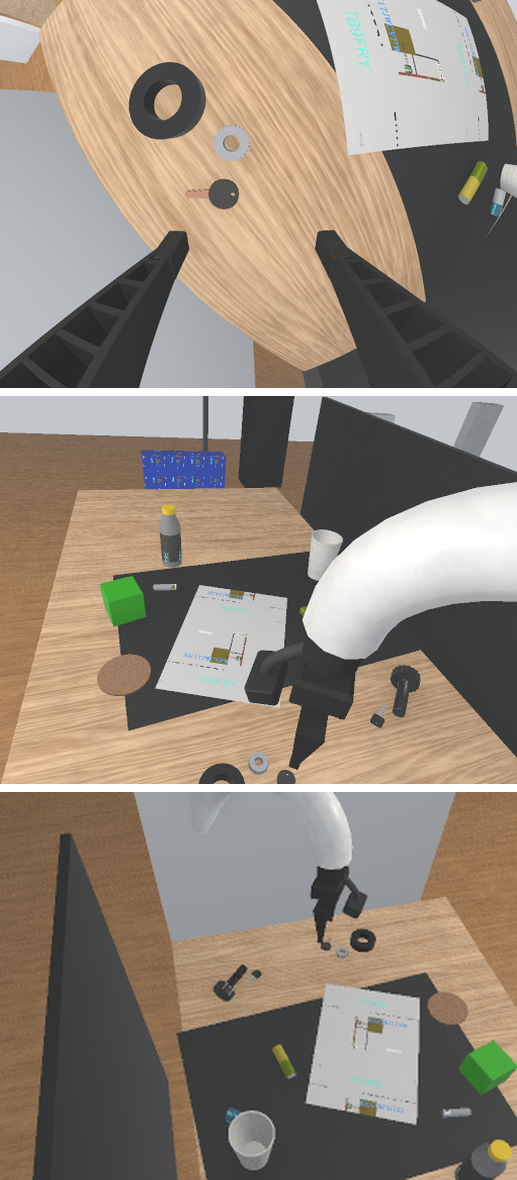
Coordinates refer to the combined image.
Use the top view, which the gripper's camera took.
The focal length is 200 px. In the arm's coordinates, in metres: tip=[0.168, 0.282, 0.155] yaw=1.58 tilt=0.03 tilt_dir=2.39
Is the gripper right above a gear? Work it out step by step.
Gear: pixel (221, 143)
Going straight down, the gripper lands at: (250, 195)
Offset right in the image ≈ -0.022 m
Offset up in the image ≈ 0.044 m
Image right, in the arm's axes = (cos(yaw), sin(yaw)) = (cos(1.58), sin(1.58)) = (-0.009, 1.000)
Image up, in the arm's axes = (-sin(yaw), cos(yaw)) = (-1.000, -0.009)
Move = offset right · image right + offset up · image up = -0.022 · (-0.009, 1.000) + 0.044 · (-1.000, -0.009) = (-0.044, -0.022) m
Target = tip + move = (0.168, 0.282) + (-0.044, -0.022) = (0.124, 0.260) m
Length of the move = √((-0.044)² + (-0.022)²) = 0.049 m
Lined up (within 0.02 m)? 0.049 ≥ 0.02, so no
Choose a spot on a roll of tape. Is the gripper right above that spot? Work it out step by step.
Roll of tape: pixel (149, 93)
Going straight down, the gripper lands at: (250, 195)
Offset right in the image ≈ -0.079 m
Offset up in the image ≈ 0.089 m
Image right, in the arm's axes = (cos(yaw), sin(yaw)) = (cos(1.58), sin(1.58)) = (-0.009, 1.000)
Image up, in the arm's axes = (-sin(yaw), cos(yaw)) = (-1.000, -0.009)
Move = offset right · image right + offset up · image up = -0.079 · (-0.009, 1.000) + 0.089 · (-1.000, -0.009) = (-0.088, -0.080) m
Target = tip + move = (0.168, 0.282) + (-0.088, -0.080) = (0.080, 0.202) m
Length of the move = √((-0.088)² + (-0.080)²) = 0.119 m
Lined up (within 0.02 m)? 0.119 ≥ 0.02, so no
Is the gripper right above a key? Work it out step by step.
Key: pixel (218, 194)
Going straight down, the gripper lands at: (250, 195)
Offset right in the image ≈ -0.026 m
Offset up in the image ≈ 0.002 m
Image right, in the arm's axes = (cos(yaw), sin(yaw)) = (cos(1.58), sin(1.58)) = (-0.009, 1.000)
Image up, in the arm's axes = (-sin(yaw), cos(yaw)) = (-1.000, -0.009)
Move = offset right · image right + offset up · image up = -0.026 · (-0.009, 1.000) + 0.002 · (-1.000, -0.009) = (-0.002, -0.026) m
Target = tip + move = (0.168, 0.282) + (-0.002, -0.026) = (0.166, 0.256) m
Length of the move = √((-0.002)² + (-0.026)²) = 0.026 m
Lined up (within 0.02 m)? 0.026 ≥ 0.02, so no
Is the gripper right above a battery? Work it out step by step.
Battery: pixel (472, 183)
Going straight down, the gripper lands at: (250, 195)
Offset right in the image ≈ 0.302 m
Offset up in the image ≈ 0.019 m
Image right, in the arm's axes = (cos(yaw), sin(yaw)) = (cos(1.58), sin(1.58)) = (-0.009, 1.000)
Image up, in the arm's axes = (-sin(yaw), cos(yaw)) = (-1.000, -0.009)
Move = offset right · image right + offset up · image up = 0.302 · (-0.009, 1.000) + 0.019 · (-1.000, -0.009) = (-0.022, 0.302) m
Target = tip + move = (0.168, 0.282) + (-0.022, 0.302) = (0.146, 0.584) m
Length of the move = √((-0.022)² + 0.302²) = 0.303 m
Lined up (within 0.02 m)? 0.303 ≥ 0.02, so no
